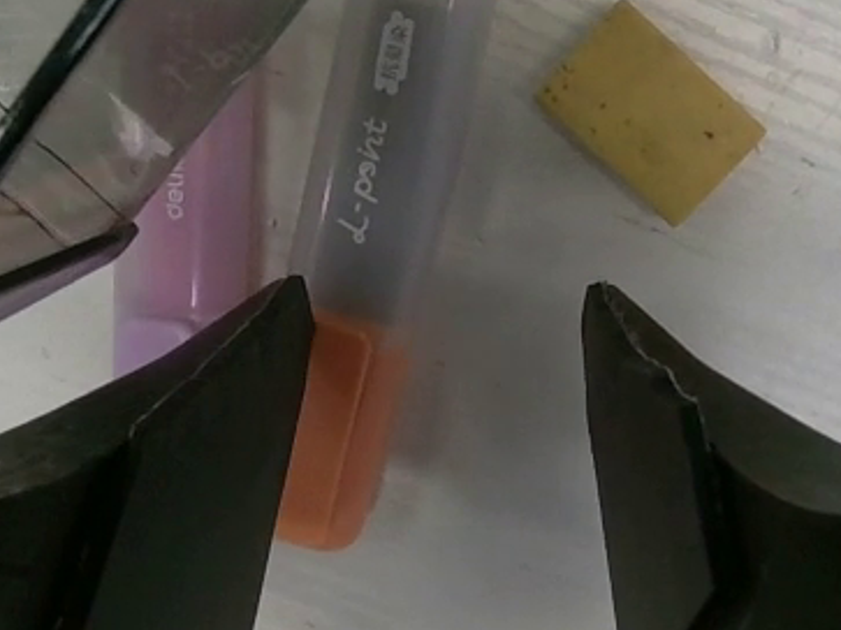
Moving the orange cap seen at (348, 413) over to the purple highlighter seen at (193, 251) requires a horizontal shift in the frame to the left.
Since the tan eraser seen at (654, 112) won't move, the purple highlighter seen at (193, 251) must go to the right in the image to meet it.
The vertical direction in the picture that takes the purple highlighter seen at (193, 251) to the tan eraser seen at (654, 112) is up.
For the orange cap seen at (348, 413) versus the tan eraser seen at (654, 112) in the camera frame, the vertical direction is down.
